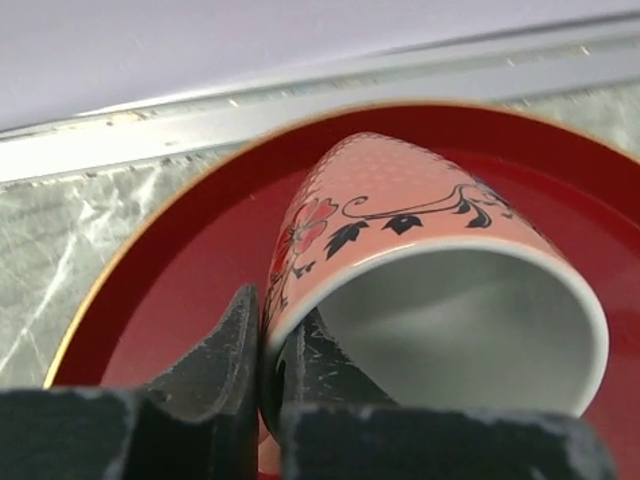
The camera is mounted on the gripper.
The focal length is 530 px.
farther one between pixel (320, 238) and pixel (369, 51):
pixel (369, 51)
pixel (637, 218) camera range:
23.6 cm
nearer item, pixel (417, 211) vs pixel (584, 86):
pixel (417, 211)
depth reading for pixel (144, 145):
24.3 cm
